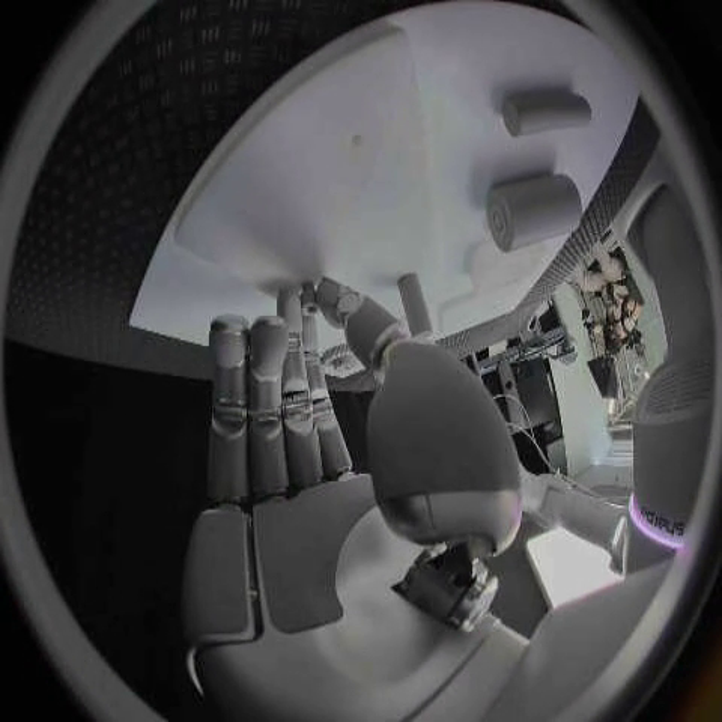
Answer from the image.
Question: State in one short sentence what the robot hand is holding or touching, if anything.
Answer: The thumb and fingertips are close together near the pale surface, but it isn't clear whether they are holding anything.

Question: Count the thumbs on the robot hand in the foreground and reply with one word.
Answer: One

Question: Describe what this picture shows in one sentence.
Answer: A wide-angle wrist camera view shows a grey humanlike robot hand reaching toward a pale surface with several grey cylinders on it, with part of the robot and a cluttered room at the right.

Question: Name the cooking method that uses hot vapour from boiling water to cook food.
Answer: Steaming

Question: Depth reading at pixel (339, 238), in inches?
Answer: Approx. 3.9 inches

